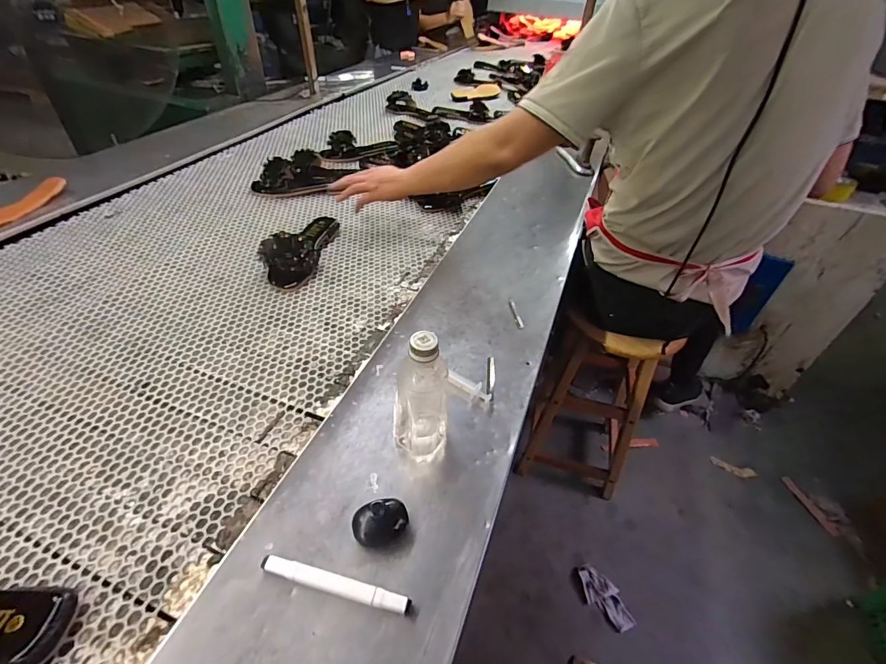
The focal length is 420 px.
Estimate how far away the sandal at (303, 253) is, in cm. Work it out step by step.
Opposite edges: (257, 253), (340, 224)
Real span parallel to the image plane ≈ 18.3 cm
Apparent span = √((340 - 257)² + (253 - 224)²) = 88 px
Depth = focal length × real span / apparent span = 420 × 18.3 / 88 = 87.3 cm
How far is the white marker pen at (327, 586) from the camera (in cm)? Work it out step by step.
Opposite edges: (262, 562), (410, 608)
Real span parallel to the image plane ≈ 15.2 cm
Apparent span = √((410 - 262)² + (608 - 562)²) = 155 px
Depth = focal length × real span / apparent span = 420 × 15.2 / 155 = 41.2 cm
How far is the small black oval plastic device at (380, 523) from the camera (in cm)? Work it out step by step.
Opposite edges: (351, 523), (408, 523)
Real span parallel to the image plane ≈ 6.2 cm
Apparent span = 408 - 351 = 57 px
Depth = focal length × real span / apparent span = 420 × 6.2 / 57 = 45.7 cm
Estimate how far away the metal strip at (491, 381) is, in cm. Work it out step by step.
Opposite edges: (491, 357), (489, 401)
Real span parallel to the image plane ≈ 6.7 cm
Apparent span = √((491 - 489)² + (401 - 357)²) = 44 px
Depth = focal length × real span / apparent span = 420 × 6.7 / 44 = 64.0 cm
